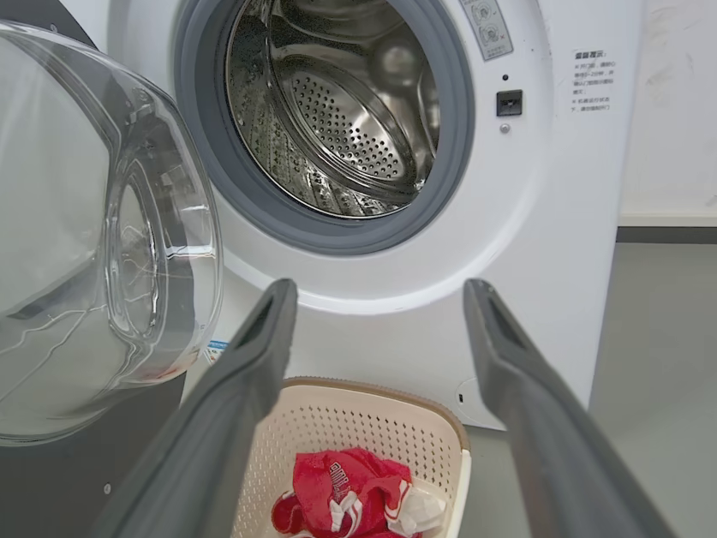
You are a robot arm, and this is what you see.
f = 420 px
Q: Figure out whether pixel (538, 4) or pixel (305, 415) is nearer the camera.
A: pixel (538, 4)
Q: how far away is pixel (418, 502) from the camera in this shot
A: 52.2 cm
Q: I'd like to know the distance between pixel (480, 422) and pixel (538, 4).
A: 52.3 cm
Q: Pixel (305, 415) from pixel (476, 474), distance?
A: 25.8 cm
